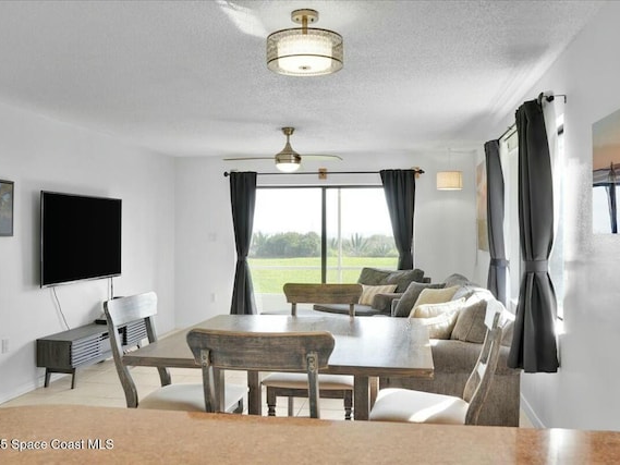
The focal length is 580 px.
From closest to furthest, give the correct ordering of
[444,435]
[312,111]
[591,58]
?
[444,435]
[591,58]
[312,111]

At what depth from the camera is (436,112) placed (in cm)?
537

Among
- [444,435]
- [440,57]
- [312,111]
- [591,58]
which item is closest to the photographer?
[444,435]

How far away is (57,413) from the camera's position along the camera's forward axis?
1.19 metres

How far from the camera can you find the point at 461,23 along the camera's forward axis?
3.06 meters

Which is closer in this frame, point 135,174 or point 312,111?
point 312,111

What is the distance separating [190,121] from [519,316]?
144 inches

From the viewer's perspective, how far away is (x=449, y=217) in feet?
26.2

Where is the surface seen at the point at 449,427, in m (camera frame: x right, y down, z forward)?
(0.26, 0.37, 1.10)

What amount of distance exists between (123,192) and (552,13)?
5386 mm

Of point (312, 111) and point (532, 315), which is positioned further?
point (312, 111)

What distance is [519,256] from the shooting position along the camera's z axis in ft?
16.3

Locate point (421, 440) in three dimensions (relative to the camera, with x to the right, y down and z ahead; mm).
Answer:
(194, 362, 1017)

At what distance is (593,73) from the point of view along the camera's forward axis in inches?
118

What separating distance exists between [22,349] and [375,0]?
4312mm

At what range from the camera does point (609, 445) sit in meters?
1.00

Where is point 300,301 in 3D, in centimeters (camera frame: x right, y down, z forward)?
(-6, 45, 386)

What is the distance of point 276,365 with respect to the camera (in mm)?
1868

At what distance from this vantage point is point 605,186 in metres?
2.77

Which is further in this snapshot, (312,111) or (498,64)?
(312,111)

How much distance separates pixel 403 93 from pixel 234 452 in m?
3.98

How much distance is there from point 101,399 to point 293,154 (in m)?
2.67

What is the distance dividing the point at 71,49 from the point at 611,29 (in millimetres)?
2943
